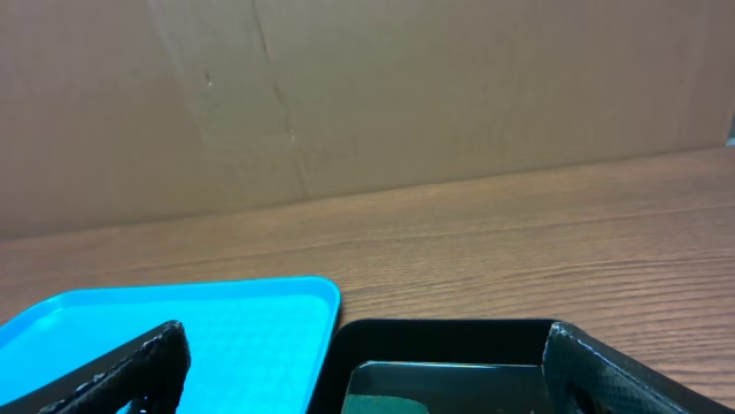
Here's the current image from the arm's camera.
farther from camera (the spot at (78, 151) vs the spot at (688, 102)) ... The spot at (78, 151)
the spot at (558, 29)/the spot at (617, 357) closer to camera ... The spot at (617, 357)
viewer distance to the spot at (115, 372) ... 2.7 in
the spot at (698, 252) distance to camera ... 14.4 in
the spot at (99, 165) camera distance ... 26.0 in
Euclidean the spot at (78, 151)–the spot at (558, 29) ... 31.4 in
